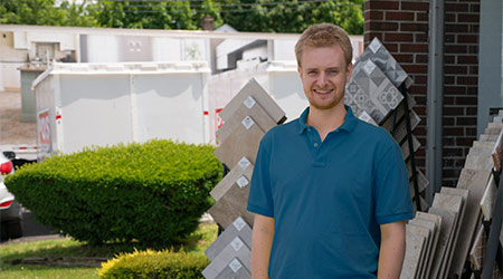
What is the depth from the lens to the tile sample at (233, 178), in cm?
349.2
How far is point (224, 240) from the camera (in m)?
3.479
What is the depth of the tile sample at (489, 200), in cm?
273.4
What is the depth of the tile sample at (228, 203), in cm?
350.8
